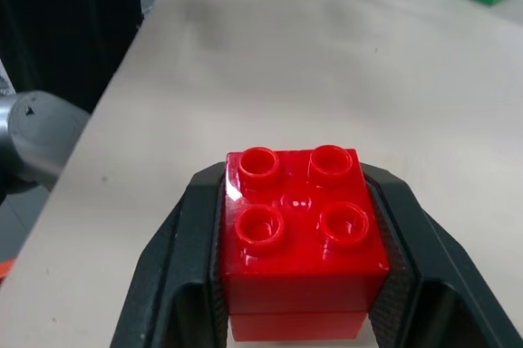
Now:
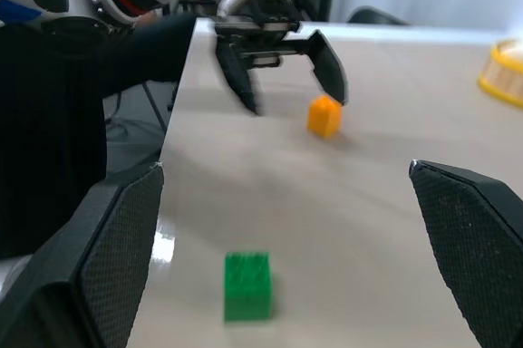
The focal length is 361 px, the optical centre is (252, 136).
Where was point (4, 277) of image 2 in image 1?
[12, 110]
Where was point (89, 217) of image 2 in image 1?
on the gripper
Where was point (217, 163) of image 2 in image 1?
out of view
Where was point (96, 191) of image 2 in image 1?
on the gripper
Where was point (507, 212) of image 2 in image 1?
on the gripper
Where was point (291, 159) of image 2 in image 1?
out of view
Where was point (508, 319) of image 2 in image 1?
on the gripper
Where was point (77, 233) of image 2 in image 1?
on the gripper
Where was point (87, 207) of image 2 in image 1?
on the gripper
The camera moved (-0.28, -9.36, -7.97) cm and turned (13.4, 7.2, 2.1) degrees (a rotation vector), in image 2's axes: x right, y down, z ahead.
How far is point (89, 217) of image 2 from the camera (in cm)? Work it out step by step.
In image 1: it moves with the camera, so can't triangulate
Depth by eye ≈ 6.7 cm
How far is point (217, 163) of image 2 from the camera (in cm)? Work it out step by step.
In image 1: out of view, so can't triangulate
Depth by eye ≈ 38.1 cm
